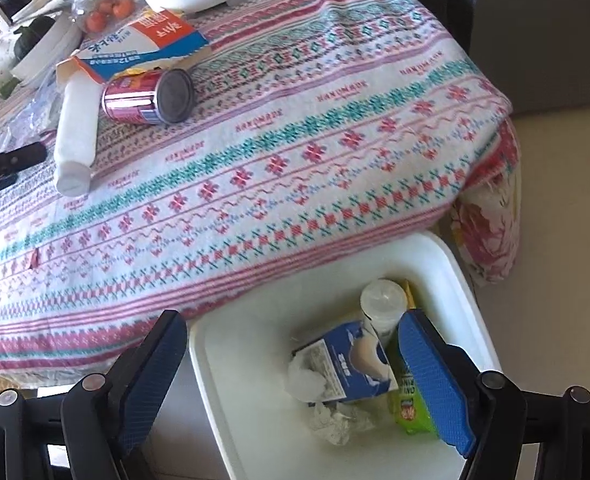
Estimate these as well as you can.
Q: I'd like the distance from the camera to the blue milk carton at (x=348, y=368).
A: The blue milk carton at (x=348, y=368) sits about 35.6 centimeters away.
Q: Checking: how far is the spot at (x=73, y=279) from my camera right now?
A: Around 26.0 centimeters.
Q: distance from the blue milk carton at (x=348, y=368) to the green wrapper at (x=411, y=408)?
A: Around 8.8 centimeters, point to point.
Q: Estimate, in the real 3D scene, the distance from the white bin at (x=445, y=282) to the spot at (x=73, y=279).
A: That's roughly 32.6 centimeters.
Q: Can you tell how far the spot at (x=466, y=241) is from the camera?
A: About 34.3 centimeters from the camera.
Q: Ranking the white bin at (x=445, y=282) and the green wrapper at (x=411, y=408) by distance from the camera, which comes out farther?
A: Probably the green wrapper.
